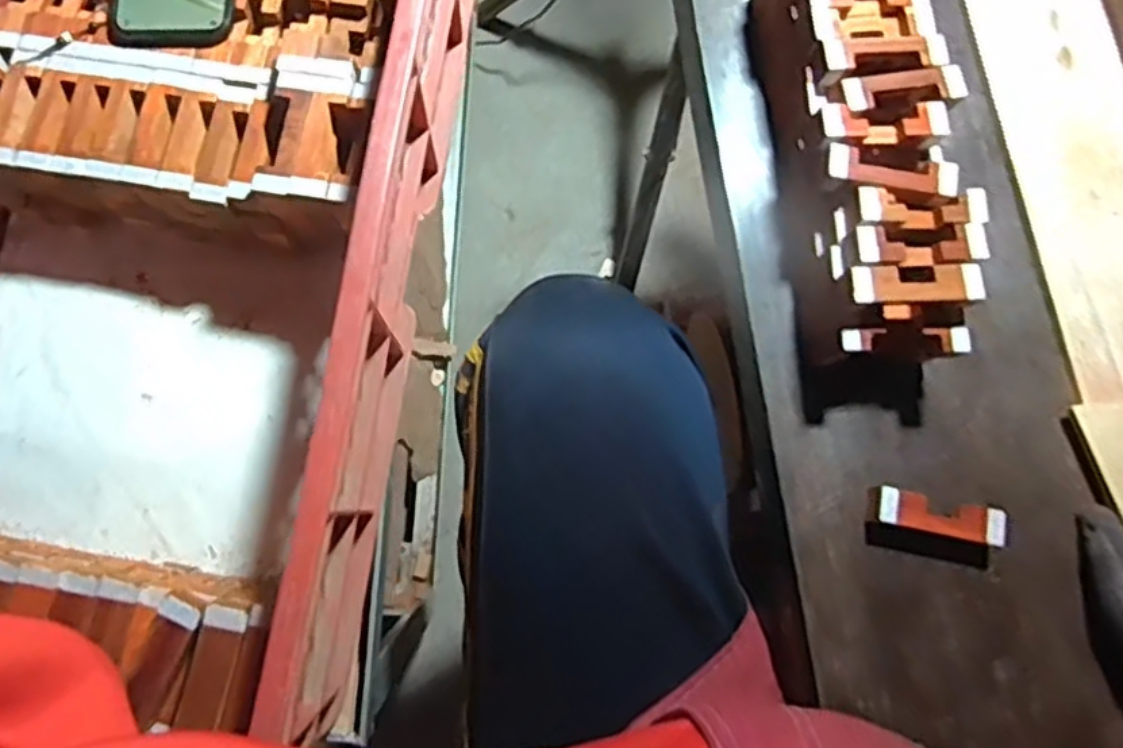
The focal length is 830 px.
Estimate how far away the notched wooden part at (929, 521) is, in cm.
54.0
